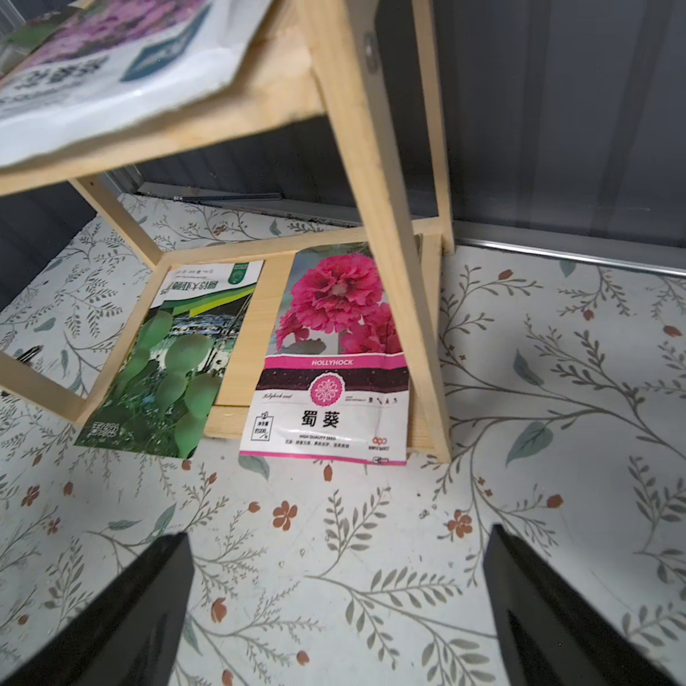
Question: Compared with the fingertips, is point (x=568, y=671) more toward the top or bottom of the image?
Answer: bottom

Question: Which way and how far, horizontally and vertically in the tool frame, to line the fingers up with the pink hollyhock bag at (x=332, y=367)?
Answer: left by 8 millimetres and down by 51 millimetres

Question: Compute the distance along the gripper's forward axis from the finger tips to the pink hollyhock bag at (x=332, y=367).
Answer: 169 millimetres

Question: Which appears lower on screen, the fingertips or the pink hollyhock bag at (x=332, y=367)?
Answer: the fingertips

